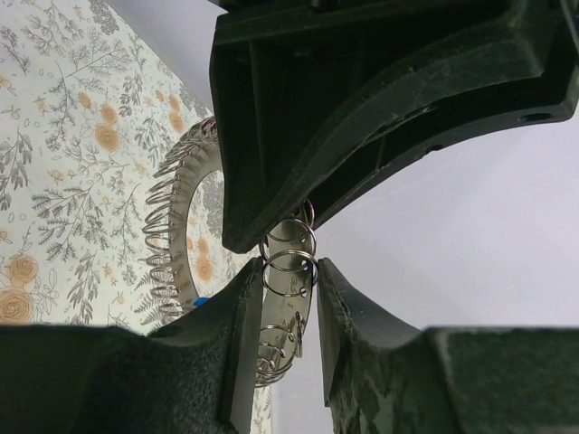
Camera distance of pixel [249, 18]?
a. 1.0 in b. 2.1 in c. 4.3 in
c

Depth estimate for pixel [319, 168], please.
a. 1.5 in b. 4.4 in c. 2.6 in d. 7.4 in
b

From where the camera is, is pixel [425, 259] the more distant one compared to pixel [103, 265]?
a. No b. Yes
b

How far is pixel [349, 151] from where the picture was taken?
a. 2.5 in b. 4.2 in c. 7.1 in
b

